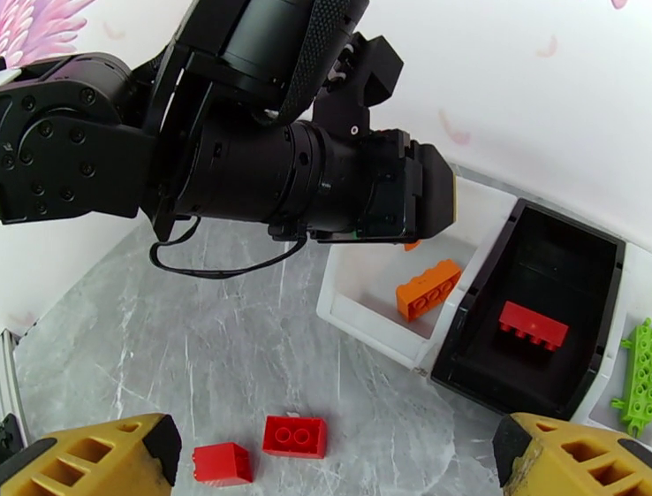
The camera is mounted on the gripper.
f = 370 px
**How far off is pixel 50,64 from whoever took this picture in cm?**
About 10.4 centimetres.

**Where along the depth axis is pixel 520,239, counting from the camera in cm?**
About 32.3 centimetres.

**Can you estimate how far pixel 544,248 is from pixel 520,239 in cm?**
About 2.8 centimetres.

